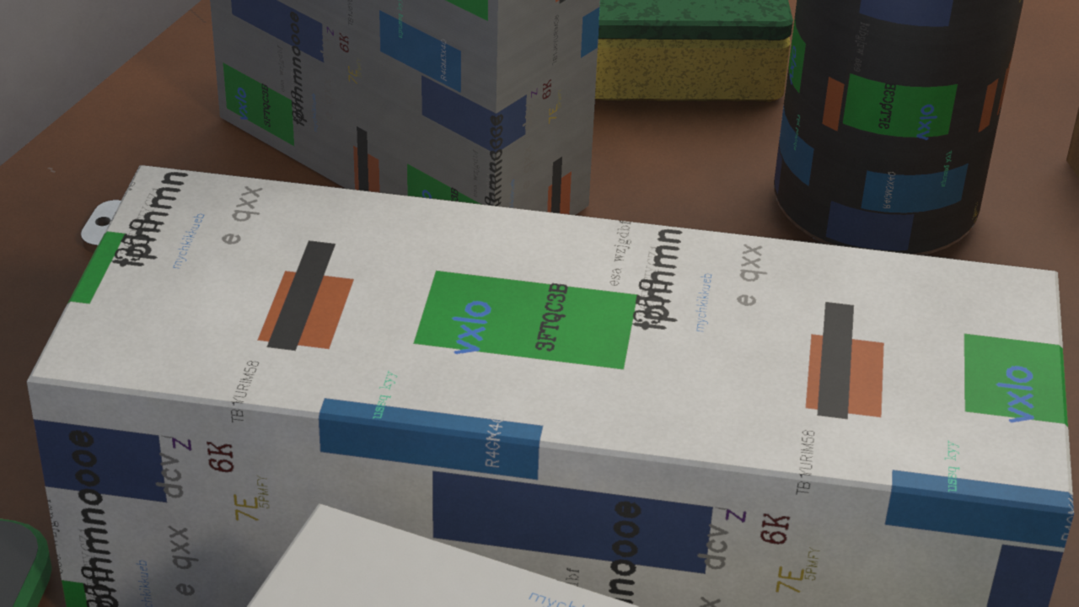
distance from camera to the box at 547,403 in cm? Approx. 37.5 cm.
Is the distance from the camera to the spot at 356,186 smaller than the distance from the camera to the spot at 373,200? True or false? False.
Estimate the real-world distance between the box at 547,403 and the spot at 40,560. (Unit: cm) Approx. 11.7 cm.
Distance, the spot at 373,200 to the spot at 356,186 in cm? Approx. 10.8 cm.
